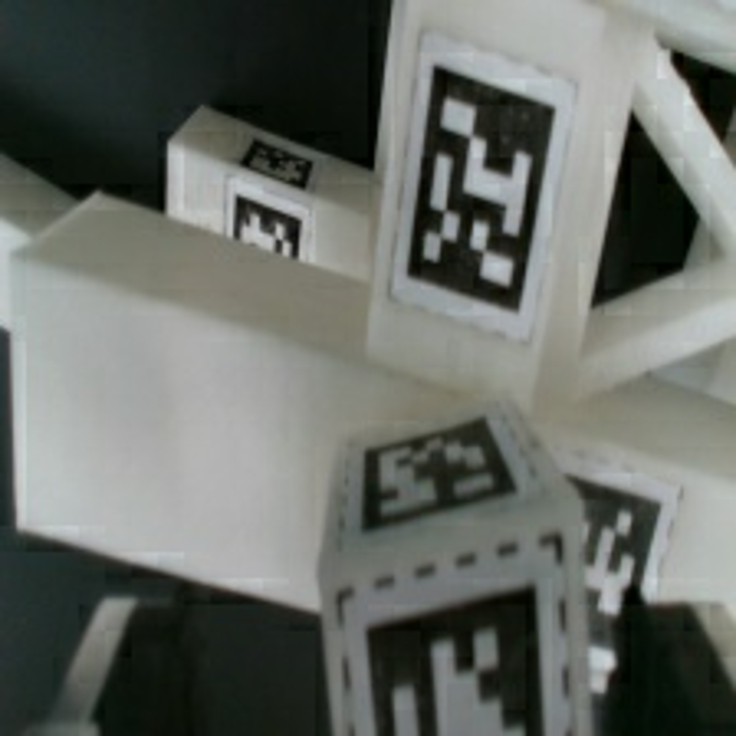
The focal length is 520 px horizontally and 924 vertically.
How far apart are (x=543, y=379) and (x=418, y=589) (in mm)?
46

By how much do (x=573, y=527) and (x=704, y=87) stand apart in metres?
0.154

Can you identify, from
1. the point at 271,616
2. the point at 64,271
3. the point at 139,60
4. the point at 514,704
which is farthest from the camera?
the point at 271,616

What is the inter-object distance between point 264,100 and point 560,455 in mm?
116

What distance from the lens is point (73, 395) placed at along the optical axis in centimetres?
8.9

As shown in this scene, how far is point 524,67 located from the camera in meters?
0.079

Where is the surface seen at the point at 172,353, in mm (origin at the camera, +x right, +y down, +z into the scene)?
(-34, -1, 88)

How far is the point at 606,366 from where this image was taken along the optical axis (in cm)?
10.1

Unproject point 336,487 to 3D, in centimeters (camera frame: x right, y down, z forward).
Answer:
(-0.5, 1.0, 7.6)

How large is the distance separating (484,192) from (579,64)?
1.7 centimetres

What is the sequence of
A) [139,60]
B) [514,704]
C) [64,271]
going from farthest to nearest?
[139,60] → [64,271] → [514,704]

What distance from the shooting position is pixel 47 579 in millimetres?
199

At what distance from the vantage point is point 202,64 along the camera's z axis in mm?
165

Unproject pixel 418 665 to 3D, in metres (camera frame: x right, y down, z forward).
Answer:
(0.006, 0.021, 0.063)

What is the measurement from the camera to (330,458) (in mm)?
91

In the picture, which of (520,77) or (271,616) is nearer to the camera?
(520,77)

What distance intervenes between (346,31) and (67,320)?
104 mm

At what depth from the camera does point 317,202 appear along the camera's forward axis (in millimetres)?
149

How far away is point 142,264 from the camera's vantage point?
0.092m

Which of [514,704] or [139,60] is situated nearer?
[514,704]

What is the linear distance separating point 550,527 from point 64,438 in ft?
0.262

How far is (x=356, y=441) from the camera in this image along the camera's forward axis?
0.088 m

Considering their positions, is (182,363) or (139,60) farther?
(139,60)
